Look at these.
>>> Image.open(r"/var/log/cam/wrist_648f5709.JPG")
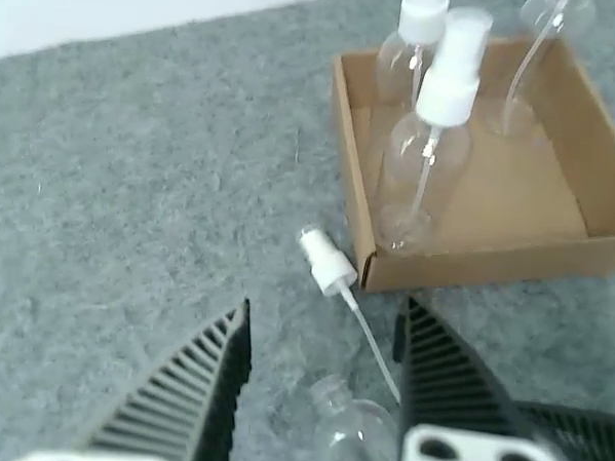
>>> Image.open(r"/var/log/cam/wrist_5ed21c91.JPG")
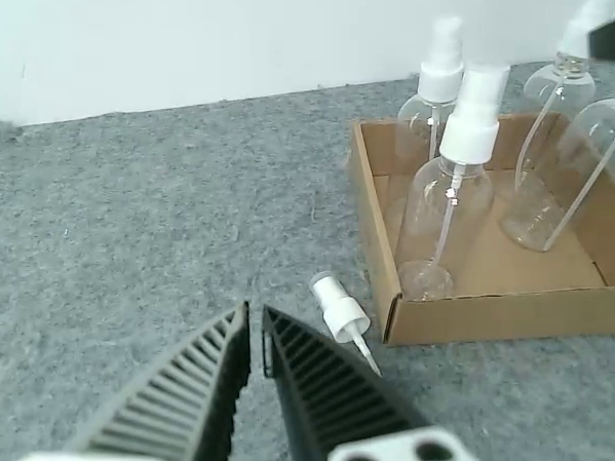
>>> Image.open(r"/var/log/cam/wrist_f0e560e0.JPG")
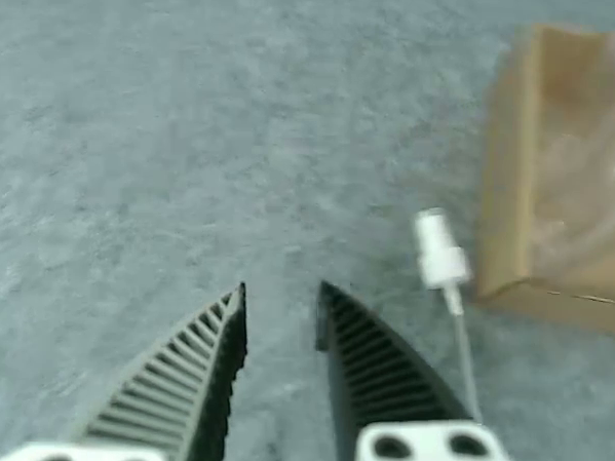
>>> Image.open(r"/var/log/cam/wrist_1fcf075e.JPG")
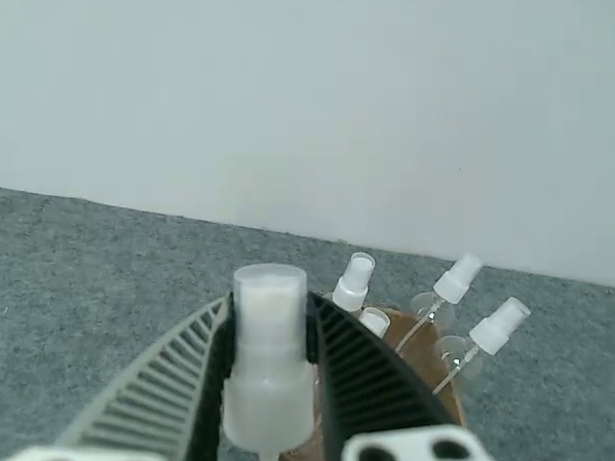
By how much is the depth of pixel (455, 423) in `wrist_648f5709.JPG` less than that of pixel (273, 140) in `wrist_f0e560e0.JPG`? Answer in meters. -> 0.203 m
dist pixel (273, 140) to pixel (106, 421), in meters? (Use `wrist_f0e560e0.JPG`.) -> roughly 0.216 m
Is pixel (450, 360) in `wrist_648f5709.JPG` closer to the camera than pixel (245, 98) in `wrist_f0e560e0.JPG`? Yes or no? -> yes
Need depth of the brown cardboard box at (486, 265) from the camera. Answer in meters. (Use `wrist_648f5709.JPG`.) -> roughly 0.247 m
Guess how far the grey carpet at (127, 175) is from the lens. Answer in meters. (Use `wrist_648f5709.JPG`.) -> roughly 0.311 m
